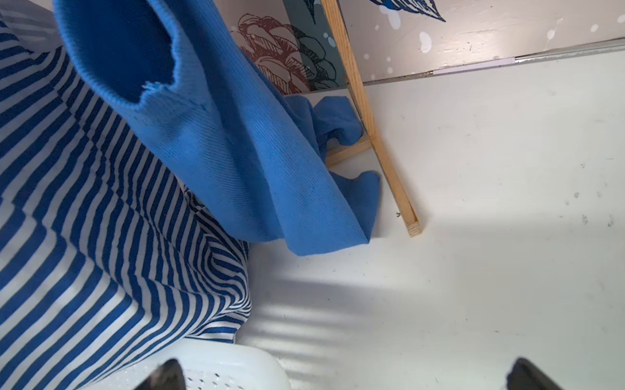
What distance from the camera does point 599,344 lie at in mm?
213

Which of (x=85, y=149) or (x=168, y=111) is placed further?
(x=85, y=149)

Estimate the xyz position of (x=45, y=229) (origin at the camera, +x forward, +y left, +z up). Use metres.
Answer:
(0.156, 0.117, -0.014)

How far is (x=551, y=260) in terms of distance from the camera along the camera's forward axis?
25.4 cm

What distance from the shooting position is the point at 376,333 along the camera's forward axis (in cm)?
27.6

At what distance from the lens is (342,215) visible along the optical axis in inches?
10.59

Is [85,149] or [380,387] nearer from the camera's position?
[85,149]

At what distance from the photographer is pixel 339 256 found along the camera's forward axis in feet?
1.092

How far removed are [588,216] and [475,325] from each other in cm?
13.7

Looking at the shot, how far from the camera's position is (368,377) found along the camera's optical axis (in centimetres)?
26.0

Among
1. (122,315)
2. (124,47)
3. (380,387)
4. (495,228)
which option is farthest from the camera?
(495,228)

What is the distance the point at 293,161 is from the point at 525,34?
1.331 feet

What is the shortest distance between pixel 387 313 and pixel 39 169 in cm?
25.2

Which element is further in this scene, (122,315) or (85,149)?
(85,149)

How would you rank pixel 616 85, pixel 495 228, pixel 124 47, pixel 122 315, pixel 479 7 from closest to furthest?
pixel 124 47, pixel 122 315, pixel 495 228, pixel 616 85, pixel 479 7

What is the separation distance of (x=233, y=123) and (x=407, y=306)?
0.202 m

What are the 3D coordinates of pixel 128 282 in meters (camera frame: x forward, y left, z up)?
(0.181, 0.095, -0.042)

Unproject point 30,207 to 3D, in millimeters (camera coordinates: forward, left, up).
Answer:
(155, 122, -5)

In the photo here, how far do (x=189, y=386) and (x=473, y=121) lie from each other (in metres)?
0.372

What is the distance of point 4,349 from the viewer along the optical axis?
5.83 inches

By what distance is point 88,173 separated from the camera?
0.197 m

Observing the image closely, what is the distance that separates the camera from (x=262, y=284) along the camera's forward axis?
34.9 centimetres

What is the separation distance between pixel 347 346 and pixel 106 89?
24.3 centimetres
